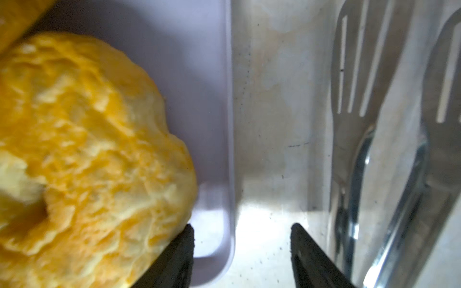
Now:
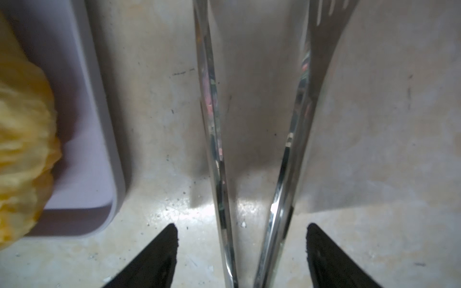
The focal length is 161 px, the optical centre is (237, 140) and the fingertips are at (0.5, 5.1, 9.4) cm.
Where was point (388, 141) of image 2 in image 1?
out of view
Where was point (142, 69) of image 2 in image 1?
[261, 141]
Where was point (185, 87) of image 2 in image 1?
[298, 158]
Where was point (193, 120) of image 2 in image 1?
[300, 184]
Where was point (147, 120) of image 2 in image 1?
[257, 182]
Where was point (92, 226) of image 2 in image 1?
[213, 272]
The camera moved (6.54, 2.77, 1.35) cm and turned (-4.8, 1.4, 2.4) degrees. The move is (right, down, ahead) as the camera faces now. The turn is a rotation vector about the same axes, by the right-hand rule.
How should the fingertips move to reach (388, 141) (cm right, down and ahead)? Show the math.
In image 1: out of view, so can't triangulate
Depth ≈ 9.4 cm
Right of the camera = (x - centre x) * depth / focal length = (388 - 237) * 9.4 / 161 = 8.8 cm
Down from the camera = (y - centre y) * depth / focal length = (141 - 140) * 9.4 / 161 = 0.1 cm
From the fingertips = (right, down, depth) - fingertips = (8.8, 0.1, 9.4) - (0.5, 5.1, 9.4) = (8.3, -5.0, 0.0) cm
Is that point where the fingertips would close? no
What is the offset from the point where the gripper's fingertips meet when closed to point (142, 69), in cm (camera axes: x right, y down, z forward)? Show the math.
In image 1: (261, 141)
Lens distortion: small
With the camera's turn undone = (261, 141) rotated by (4.8, -1.4, -2.4) degrees = (257, 127)
Disparity in x = 257 - 142 = 115 px
Pixels from centre = 257 - 237 = 20 px
Depth = (focal length * move right - pixels from centre * move ahead) / disparity = (161 * 6.54 - 20 * 1.35) / 115 = (1052.94 - 27) / 115 = 1025.94 / 115 = 8.9 cm
Right of the camera ≈ -5.3 cm
Down from the camera ≈ -3.7 cm
From the fingertips = (right, down, depth) - fingertips = (-5.3, -3.7, 8.9) - (0.5, 5.1, 9.4) = (-5.8, -8.8, -0.5) cm
Is that point where the fingertips would close? no
